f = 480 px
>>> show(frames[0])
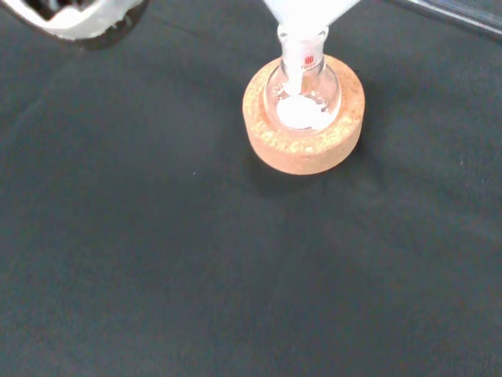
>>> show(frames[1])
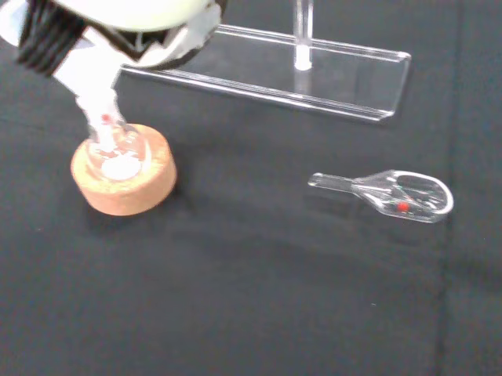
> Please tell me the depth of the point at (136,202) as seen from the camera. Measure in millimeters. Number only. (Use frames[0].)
324
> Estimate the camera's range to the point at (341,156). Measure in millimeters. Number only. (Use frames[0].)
314
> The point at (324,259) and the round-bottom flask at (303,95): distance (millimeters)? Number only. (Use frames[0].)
101
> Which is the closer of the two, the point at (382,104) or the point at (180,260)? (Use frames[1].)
point at (180,260)
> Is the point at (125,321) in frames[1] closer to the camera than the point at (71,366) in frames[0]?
no
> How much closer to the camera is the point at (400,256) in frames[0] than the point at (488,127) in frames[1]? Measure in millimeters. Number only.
136
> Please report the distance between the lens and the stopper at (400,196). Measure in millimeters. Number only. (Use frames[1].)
370
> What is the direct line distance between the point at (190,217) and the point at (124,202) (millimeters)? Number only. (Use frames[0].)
48
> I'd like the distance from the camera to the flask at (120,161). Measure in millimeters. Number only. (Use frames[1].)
378
